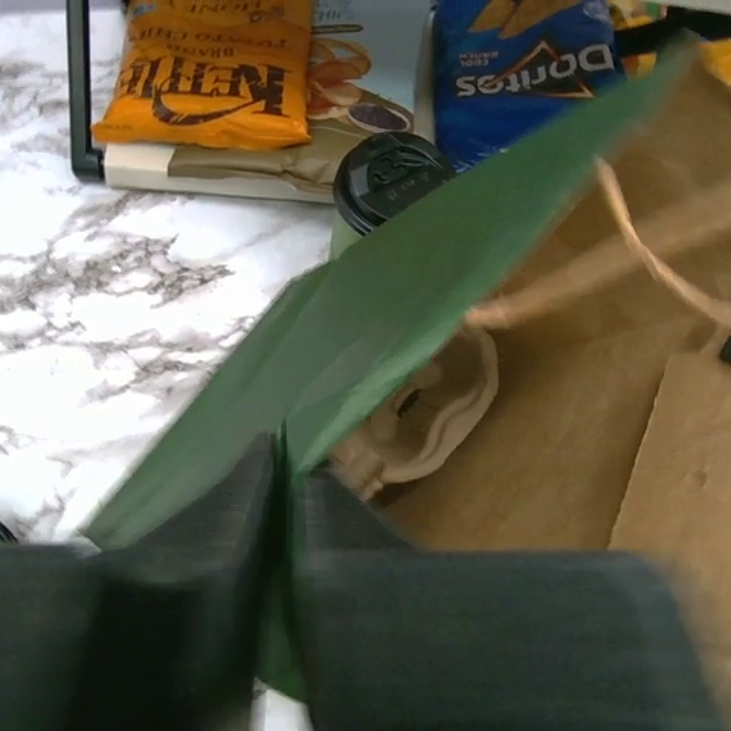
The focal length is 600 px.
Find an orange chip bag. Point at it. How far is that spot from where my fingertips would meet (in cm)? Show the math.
Where the fingertips would meet: at (288, 449), depth ≈ 14.9 cm
Orange chip bag: at (212, 75), depth ≈ 46.7 cm
Forward = object depth - fingertip depth = 46.7 - 14.9 = 31.8 cm
Right of the fingertips ≈ -7.3 cm
Down from the fingertips ≈ -25.3 cm
Total distance = sqrt(forward^2 + right^2 + down^2) = sqrt(31.8^2 + (-7.3)^2 + (-25.3)^2) = 41.3 cm
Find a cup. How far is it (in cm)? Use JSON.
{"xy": [392, 168], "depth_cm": 40.5}
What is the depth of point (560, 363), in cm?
28.9
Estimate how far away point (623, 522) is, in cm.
22.4
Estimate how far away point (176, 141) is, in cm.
47.7
